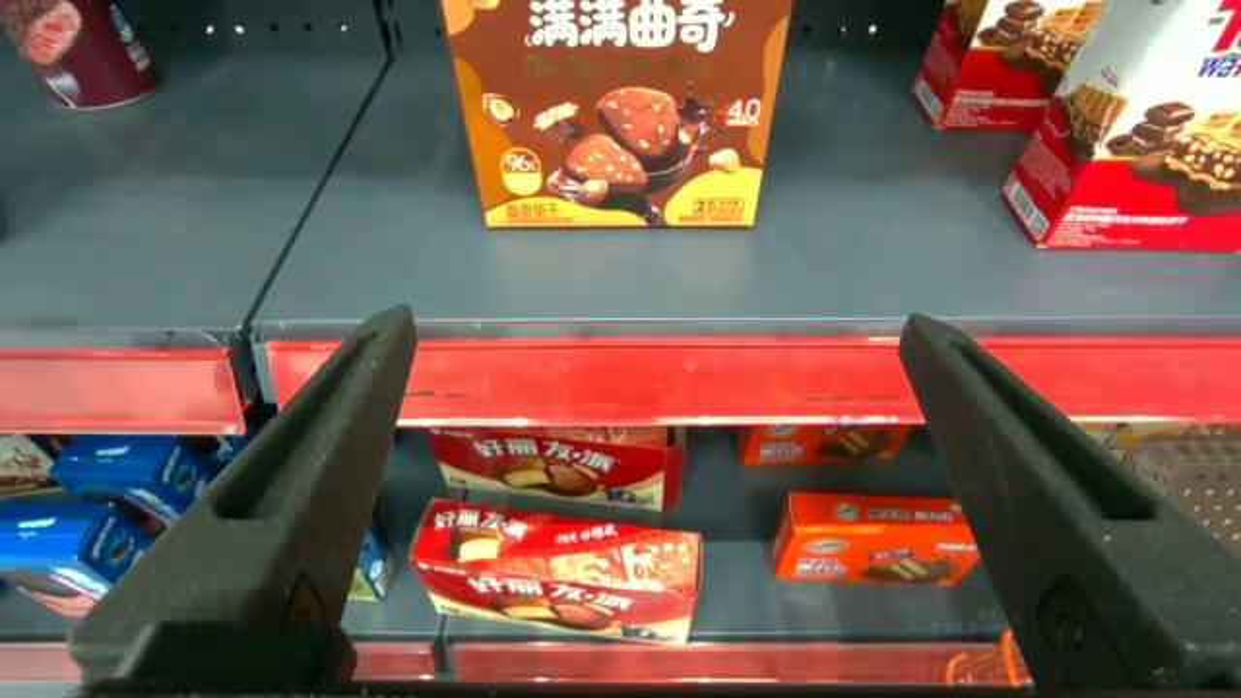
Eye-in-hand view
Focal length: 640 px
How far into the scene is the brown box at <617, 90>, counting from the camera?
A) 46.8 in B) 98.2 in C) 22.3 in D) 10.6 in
D) 10.6 in

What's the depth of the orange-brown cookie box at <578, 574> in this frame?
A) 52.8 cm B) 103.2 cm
A) 52.8 cm

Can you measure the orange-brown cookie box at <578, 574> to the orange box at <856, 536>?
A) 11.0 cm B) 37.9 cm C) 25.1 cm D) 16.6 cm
C) 25.1 cm

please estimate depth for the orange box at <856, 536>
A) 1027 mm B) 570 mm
B) 570 mm

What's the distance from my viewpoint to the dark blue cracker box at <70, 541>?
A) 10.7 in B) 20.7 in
B) 20.7 in

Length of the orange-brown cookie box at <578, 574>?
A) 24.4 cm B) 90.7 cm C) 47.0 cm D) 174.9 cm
A) 24.4 cm

